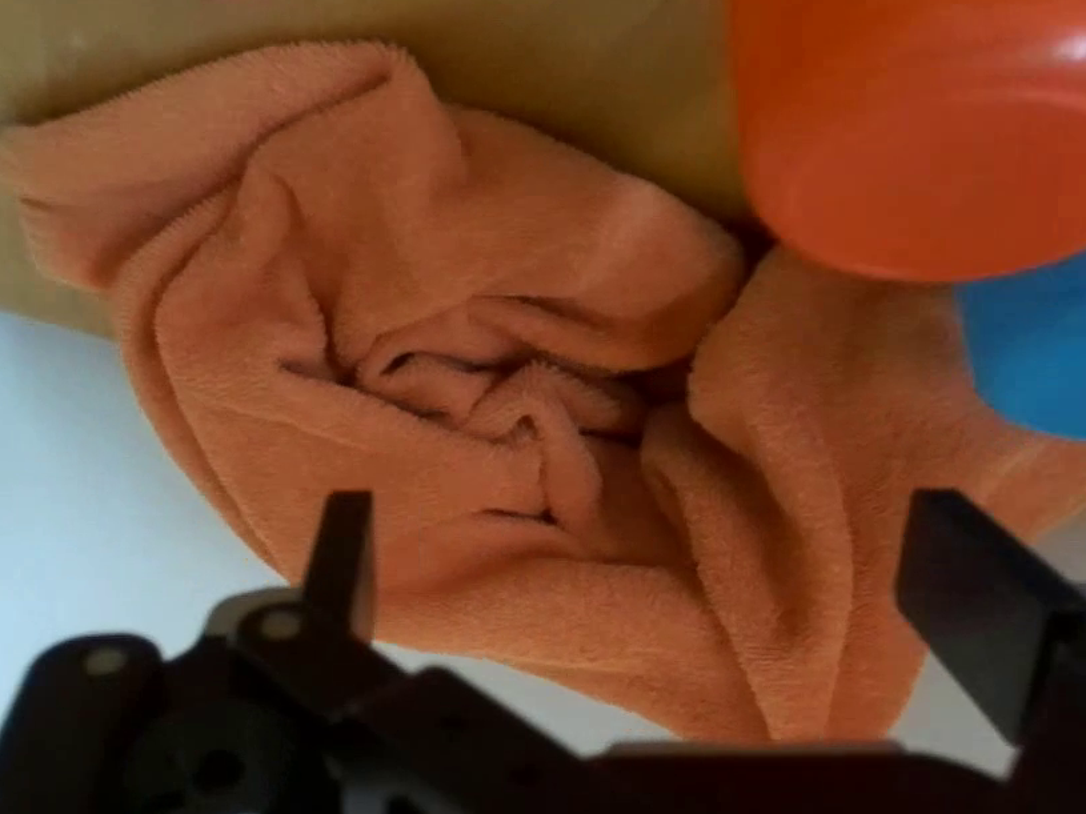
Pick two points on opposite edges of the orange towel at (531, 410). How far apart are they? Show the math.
True span: about 16.5 cm
Opposite edges: (425, 649), (636, 178)
Span in pixels = sqrt((636 - 425)^2 + (649 - 178)^2) = 516 px
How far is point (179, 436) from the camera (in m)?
0.336
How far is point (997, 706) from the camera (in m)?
0.131
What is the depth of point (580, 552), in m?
0.332
